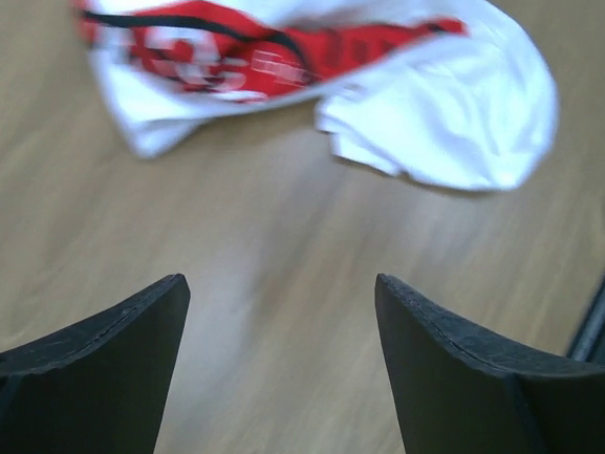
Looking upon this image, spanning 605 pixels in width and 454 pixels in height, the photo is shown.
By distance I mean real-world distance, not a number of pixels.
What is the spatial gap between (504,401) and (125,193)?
1.032ft

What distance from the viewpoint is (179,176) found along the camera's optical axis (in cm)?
32.6

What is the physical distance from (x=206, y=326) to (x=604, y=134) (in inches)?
14.13

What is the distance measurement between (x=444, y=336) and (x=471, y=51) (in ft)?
0.929

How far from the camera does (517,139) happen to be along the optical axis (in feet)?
1.021

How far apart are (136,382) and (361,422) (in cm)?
24.4

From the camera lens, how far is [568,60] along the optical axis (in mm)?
346

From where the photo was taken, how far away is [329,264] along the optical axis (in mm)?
323

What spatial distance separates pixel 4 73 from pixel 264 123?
0.215m

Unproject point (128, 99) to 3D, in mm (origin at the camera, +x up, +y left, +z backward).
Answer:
(90, 122, -287)

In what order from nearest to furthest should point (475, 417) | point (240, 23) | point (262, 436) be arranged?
point (475, 417), point (240, 23), point (262, 436)

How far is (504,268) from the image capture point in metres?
0.327

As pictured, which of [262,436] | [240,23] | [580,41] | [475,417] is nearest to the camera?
[475,417]

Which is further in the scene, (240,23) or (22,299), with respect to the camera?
(22,299)

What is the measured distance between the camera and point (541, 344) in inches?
12.67

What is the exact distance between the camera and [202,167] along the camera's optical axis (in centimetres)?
32.7

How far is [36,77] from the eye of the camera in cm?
33.0

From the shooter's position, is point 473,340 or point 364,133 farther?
point 364,133

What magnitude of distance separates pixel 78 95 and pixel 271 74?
0.170 metres

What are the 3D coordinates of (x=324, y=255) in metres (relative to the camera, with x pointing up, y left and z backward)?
(-0.022, -0.017, -0.323)

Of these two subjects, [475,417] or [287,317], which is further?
[287,317]

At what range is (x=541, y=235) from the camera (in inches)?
13.00

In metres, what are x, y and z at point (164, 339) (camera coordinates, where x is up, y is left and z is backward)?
(-0.038, 0.047, -0.137)
